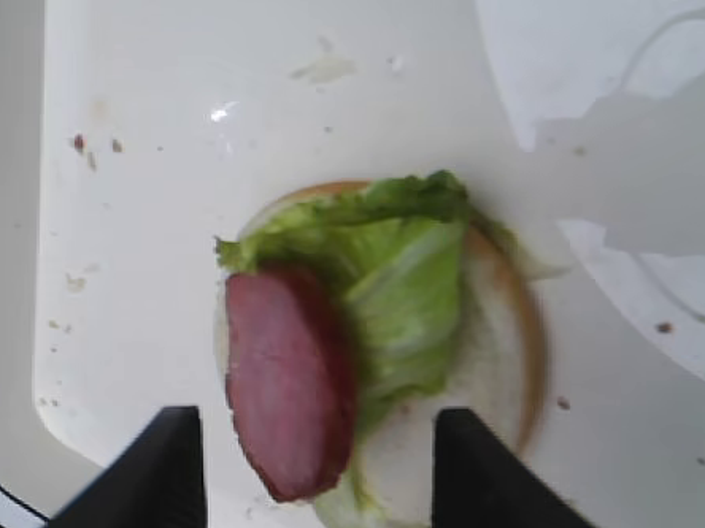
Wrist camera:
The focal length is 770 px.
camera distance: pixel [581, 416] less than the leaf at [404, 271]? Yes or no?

no

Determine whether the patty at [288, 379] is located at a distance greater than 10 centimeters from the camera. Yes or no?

yes

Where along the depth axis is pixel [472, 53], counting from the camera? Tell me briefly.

17.7 centimeters or so.

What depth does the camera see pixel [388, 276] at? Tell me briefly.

Pixel [388, 276] sits about 16.6 centimeters away.

